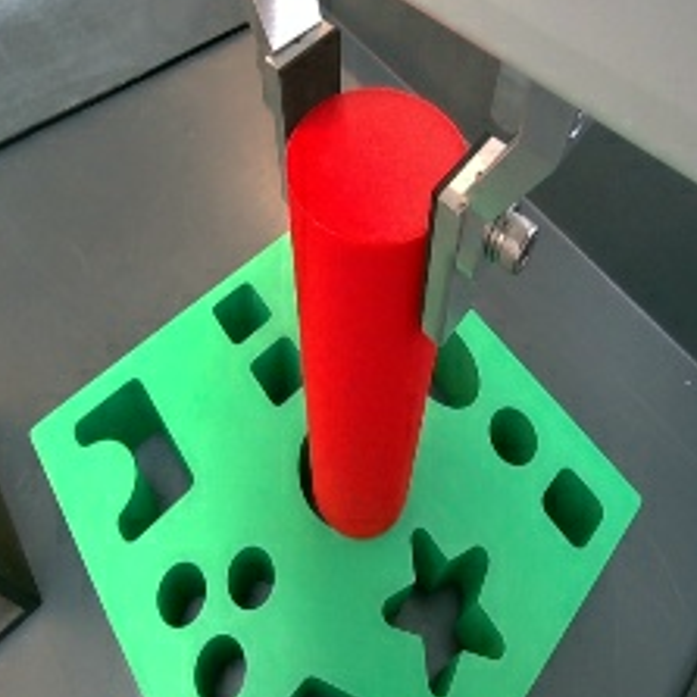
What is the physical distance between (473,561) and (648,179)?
245 mm

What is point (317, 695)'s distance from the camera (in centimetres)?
24.1

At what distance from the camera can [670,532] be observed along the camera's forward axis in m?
0.300

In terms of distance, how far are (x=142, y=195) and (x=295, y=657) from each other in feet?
0.990

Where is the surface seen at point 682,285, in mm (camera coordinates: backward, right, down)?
(-347, 240, -34)

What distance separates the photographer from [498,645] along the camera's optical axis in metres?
0.227

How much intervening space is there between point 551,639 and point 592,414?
147 millimetres

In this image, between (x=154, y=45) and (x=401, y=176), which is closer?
(x=401, y=176)

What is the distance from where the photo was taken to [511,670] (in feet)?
0.709

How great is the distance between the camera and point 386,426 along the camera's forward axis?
168mm

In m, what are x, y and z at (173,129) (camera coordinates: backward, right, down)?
(-0.427, -0.154, -0.145)

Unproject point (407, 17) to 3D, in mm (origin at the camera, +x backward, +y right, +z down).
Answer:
(-437, 54, -225)

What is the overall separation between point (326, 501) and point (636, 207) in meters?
0.289

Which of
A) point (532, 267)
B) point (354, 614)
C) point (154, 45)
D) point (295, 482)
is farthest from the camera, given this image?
point (154, 45)

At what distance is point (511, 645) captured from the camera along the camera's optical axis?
0.221 meters

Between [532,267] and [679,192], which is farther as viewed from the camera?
[532,267]

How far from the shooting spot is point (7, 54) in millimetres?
398

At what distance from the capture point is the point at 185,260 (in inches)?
14.45

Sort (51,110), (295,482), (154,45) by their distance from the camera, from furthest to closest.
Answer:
(154,45) → (51,110) → (295,482)

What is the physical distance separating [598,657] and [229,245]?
0.316 metres

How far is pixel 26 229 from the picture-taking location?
0.370 metres

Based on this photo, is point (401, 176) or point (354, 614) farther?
point (354, 614)

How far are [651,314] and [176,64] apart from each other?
45.0cm
